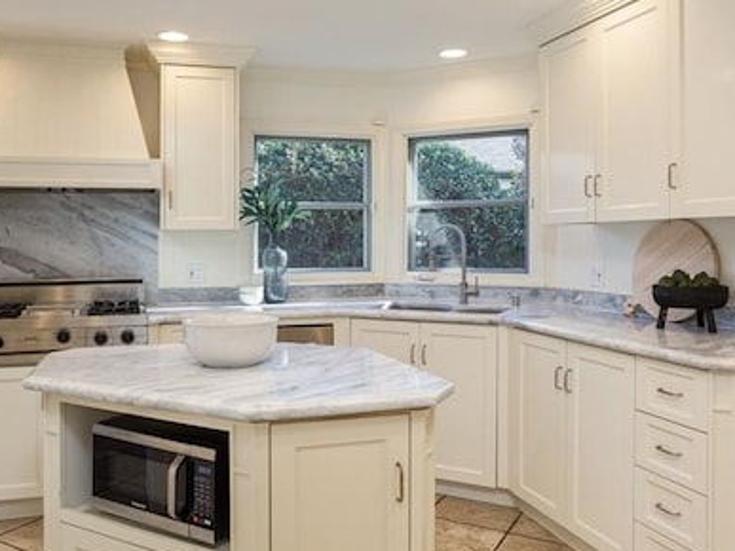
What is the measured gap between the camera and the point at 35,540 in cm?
307

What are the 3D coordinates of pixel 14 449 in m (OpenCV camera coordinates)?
(-1.75, 0.86, 3.20)

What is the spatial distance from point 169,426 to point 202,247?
7.59 ft

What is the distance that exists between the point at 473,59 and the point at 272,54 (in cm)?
125

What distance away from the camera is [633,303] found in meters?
3.36

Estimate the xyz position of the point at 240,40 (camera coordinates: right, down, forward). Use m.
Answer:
(-0.71, -1.31, 3.62)

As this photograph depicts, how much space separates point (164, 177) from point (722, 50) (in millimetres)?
2734

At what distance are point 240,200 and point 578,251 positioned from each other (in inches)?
78.2

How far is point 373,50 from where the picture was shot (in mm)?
3871

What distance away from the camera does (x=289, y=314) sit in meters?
3.63

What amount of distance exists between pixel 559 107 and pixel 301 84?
1720 mm

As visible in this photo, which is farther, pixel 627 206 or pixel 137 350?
pixel 627 206

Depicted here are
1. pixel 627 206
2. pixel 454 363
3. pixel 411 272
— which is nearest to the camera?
pixel 627 206

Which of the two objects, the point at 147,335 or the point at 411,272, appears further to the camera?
the point at 411,272

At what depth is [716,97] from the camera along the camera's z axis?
8.26 feet

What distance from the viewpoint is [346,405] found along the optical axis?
66.6 inches

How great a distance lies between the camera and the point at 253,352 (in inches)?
82.0

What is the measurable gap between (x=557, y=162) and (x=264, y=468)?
2416 millimetres

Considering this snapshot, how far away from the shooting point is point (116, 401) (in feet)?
5.81

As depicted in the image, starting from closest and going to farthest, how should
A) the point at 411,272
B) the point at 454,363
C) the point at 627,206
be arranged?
the point at 627,206 → the point at 454,363 → the point at 411,272

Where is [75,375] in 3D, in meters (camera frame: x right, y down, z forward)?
(-0.88, 0.30, 1.95)

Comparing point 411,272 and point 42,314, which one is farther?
point 411,272

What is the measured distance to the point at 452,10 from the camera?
10.6ft
